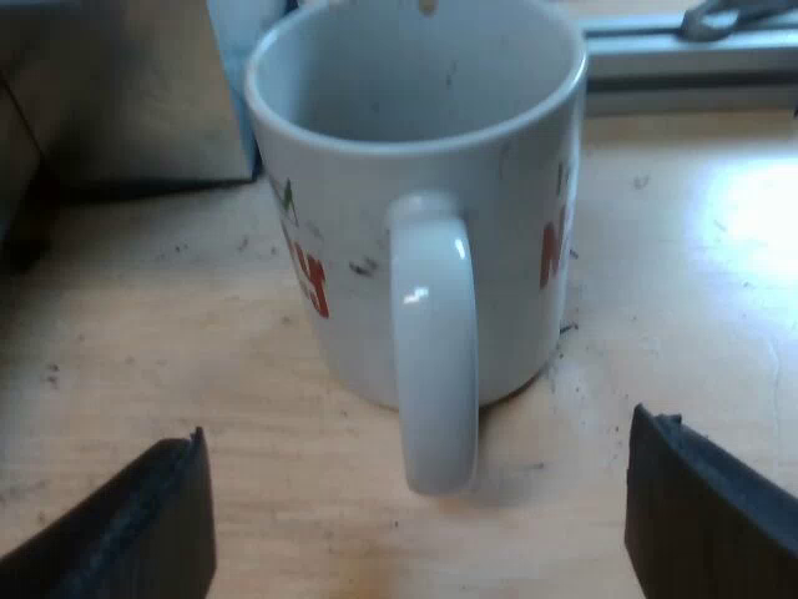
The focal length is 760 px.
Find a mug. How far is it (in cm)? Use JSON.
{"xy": [418, 187], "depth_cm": 16.7}
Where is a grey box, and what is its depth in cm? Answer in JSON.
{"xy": [112, 87], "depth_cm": 27.6}
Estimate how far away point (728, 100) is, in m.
0.319
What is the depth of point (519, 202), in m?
0.178
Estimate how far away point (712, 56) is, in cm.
30.5
